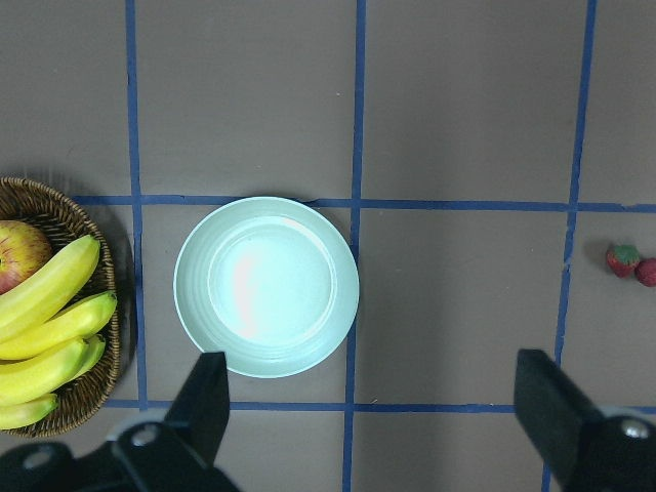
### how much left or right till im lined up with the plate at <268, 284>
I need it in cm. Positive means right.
-9.5

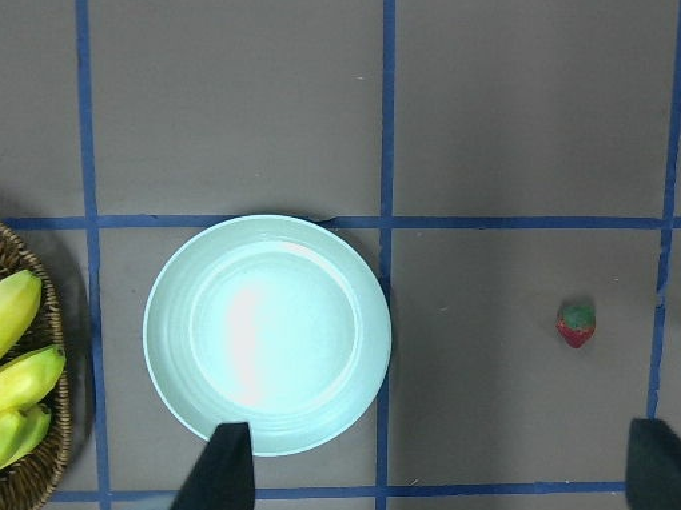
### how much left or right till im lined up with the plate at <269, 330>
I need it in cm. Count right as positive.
-12.3

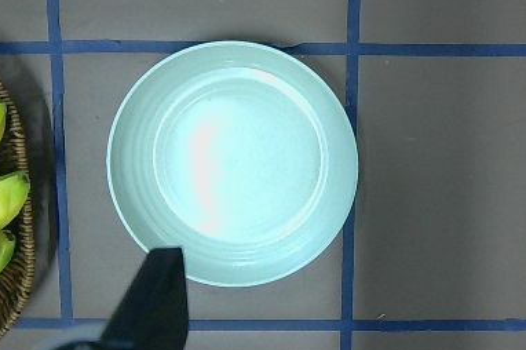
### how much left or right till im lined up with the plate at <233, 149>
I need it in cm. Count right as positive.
-9.9

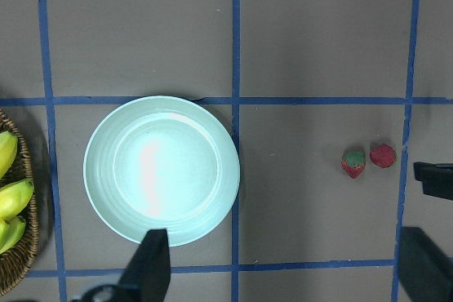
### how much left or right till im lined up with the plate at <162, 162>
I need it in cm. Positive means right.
-14.1

